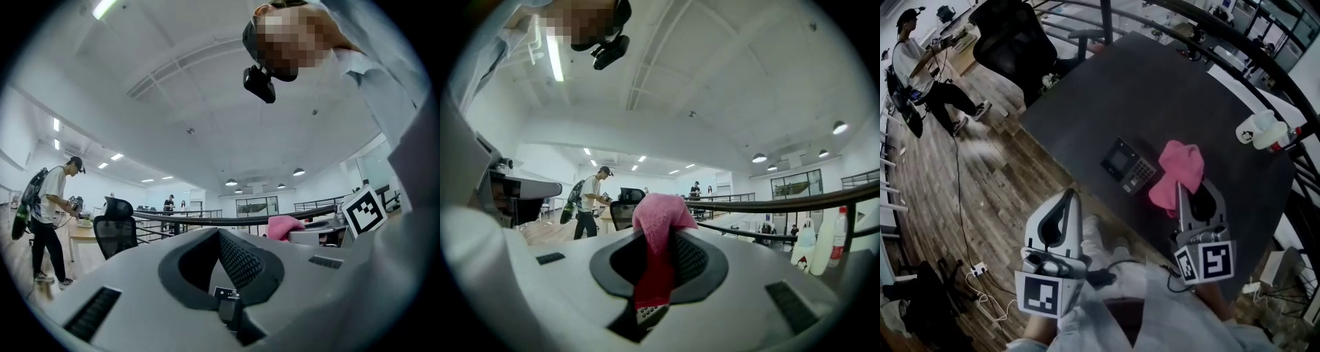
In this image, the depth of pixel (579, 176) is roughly 5.2m.
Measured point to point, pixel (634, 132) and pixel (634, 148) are 0.5m apart.
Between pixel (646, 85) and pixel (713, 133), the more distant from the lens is pixel (713, 133).
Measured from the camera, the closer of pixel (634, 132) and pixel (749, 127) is pixel (634, 132).
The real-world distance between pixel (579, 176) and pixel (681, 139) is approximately 5.9m.
